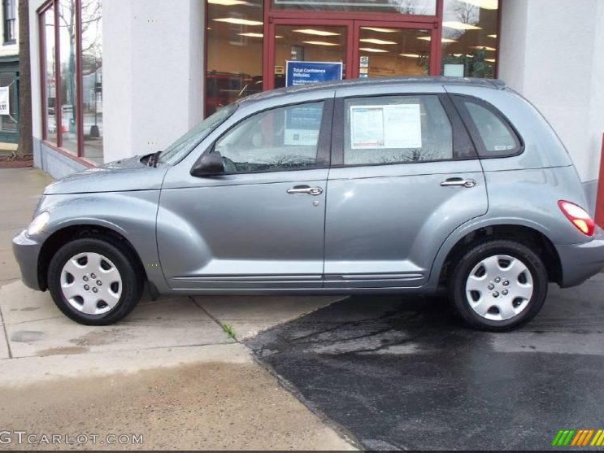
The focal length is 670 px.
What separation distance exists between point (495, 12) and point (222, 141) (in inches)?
228

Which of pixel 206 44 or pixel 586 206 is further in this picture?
pixel 206 44

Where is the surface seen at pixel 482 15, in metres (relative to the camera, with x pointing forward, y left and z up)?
(9.19, -2.47, 2.90)

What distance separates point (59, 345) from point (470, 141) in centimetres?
328

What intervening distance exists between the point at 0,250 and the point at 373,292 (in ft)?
15.4

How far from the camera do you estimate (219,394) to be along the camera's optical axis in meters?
3.98

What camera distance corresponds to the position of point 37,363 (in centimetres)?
448

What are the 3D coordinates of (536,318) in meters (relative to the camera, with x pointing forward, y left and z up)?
(5.37, -1.87, -0.73)

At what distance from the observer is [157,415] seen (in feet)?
12.2

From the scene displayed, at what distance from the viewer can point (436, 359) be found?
4.53 m

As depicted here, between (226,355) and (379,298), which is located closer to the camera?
(226,355)

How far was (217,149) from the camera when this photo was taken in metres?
4.95

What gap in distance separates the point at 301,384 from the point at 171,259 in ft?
4.65

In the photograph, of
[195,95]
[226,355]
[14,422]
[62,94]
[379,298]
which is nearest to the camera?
[14,422]

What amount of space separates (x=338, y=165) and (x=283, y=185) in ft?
1.39

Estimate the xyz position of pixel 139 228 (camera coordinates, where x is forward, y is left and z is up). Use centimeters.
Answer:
(486, 117, -1)

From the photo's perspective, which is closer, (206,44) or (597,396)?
(597,396)

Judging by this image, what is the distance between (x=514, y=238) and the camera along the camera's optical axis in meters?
4.95

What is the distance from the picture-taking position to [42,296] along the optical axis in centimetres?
593

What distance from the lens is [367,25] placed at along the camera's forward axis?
8955mm

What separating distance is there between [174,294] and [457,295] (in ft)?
6.84

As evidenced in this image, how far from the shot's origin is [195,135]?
5.25 m

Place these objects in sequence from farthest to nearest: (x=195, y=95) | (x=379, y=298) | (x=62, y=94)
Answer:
(x=62, y=94) → (x=195, y=95) → (x=379, y=298)
